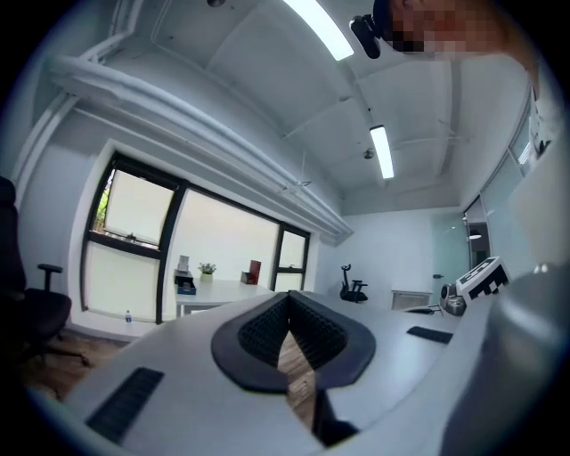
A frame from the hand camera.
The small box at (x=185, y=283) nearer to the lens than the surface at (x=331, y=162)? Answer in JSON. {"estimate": true}
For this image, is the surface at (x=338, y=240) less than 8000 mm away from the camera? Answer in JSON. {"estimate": true}
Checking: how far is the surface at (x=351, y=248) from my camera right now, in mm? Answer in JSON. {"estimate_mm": 3247}
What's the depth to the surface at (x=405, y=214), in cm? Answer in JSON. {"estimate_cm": 253.3}
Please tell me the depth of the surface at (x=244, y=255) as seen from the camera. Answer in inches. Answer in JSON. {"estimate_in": 76.5}
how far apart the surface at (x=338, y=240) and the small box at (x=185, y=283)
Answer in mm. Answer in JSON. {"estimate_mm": 3514}
